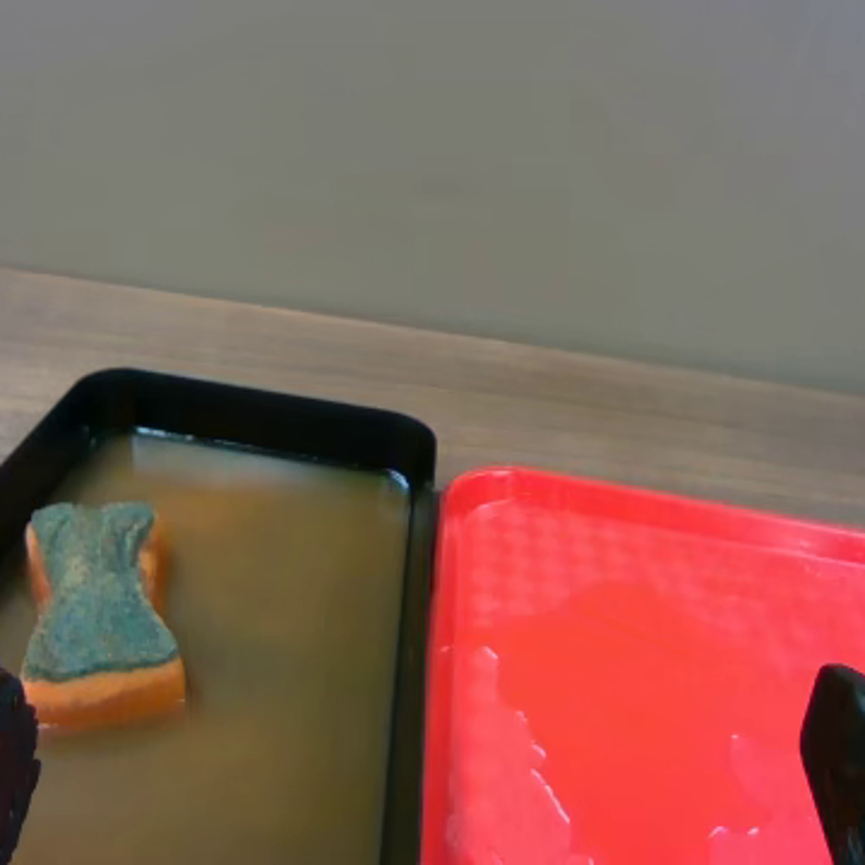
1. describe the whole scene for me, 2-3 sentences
A black tray holding murky brownish liquid and an orange sponge with a green top sits next to a red tray with a puddle on it. Both are on a wood-look surface in front of a plain grey background. Dark gripper tips show at the left and right edges.
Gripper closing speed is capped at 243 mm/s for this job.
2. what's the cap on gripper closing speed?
It's capped at 243 mm/s.
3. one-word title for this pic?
Cleaning
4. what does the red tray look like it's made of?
Probably plastic
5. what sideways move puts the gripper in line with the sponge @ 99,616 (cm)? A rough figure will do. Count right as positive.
-11
